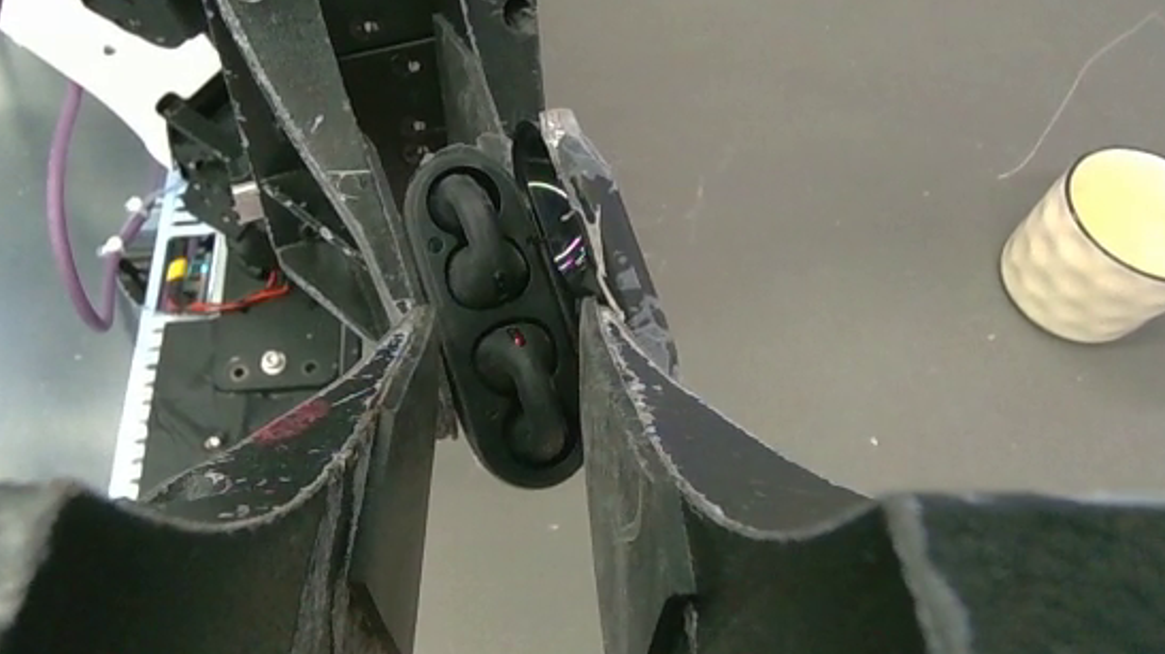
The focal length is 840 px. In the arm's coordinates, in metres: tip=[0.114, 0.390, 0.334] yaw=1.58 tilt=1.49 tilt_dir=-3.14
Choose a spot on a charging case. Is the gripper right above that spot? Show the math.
Charging case: pixel (507, 414)
Where the gripper would land: (510, 340)
Offset right in the picture ≈ 0.000 m
Offset up in the picture ≈ -0.011 m
Picture right, in the arm's axes = (cos(yaw), sin(yaw)) = (cos(1.58), sin(1.58)) = (-0.009, 1.000)
Picture up, in the arm's axes = (-sin(yaw), cos(yaw)) = (-1.000, -0.009)
Move = offset right × picture right + offset up × picture up = 0.000 × (-0.009, 1.000) + (-0.011) × (-1.000, -0.009) = (0.011, 0.000) m
New position = tip + move = (0.114, 0.390) + (0.011, 0.000) = (0.125, 0.390) m
Distance to move = √(0.011² + 0.000²) = 0.011 m
Lined up (within 0.02 m)? 0.011 < 0.02, so yes
